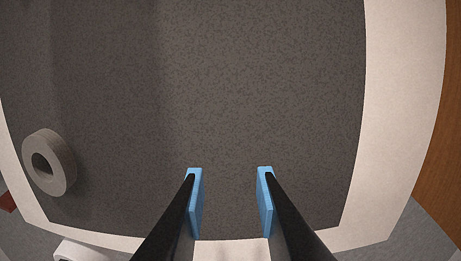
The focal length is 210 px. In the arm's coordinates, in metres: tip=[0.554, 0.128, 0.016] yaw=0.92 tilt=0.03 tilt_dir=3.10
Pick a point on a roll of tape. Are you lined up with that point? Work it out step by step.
Roll of tape: pixel (56, 159)
Spot straight below the gripper: (230, 146)
Error right in the image ≈ -0.148 m
Error up in the image ≈ -0.003 m
Image right, in the arm's axes = (cos(yaw), sin(yaw)) = (cos(0.92), sin(0.92)) = (0.606, 0.796)
Image up, in the arm's axes = (-sin(yaw), cos(yaw)) = (-0.796, 0.606)
Move = error right × image right + error up × image up = -0.148 × (0.606, 0.796) + (-0.003) × (-0.796, 0.606) = (-0.087, -0.120) m
Goal = tip + move = (0.554, 0.128) + (-0.087, -0.120) = (0.467, 0.008) m
Distance to move = √((-0.087)² + (-0.120)²) = 0.148 m
Lined up (within 0.02 m)? 0.148 ≥ 0.02, so no
